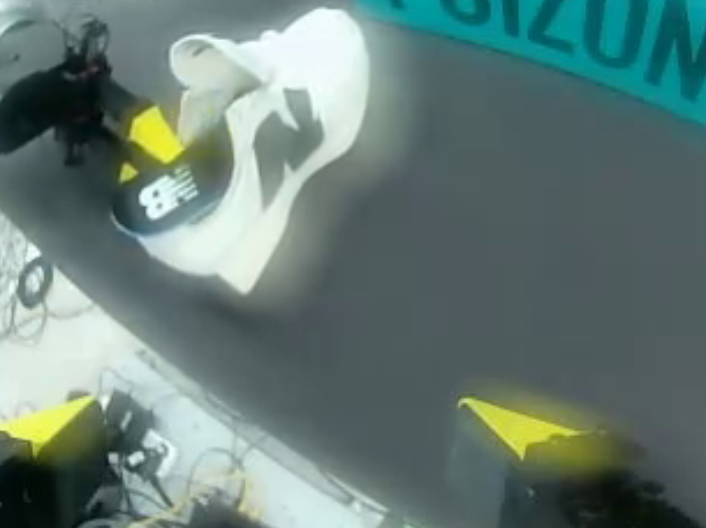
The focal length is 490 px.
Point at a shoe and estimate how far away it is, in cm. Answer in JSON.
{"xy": [278, 103], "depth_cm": 36.9}
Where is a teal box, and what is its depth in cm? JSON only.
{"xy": [602, 5], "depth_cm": 28.5}
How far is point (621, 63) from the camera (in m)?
0.321
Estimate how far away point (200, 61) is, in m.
0.354
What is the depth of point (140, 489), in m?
1.058
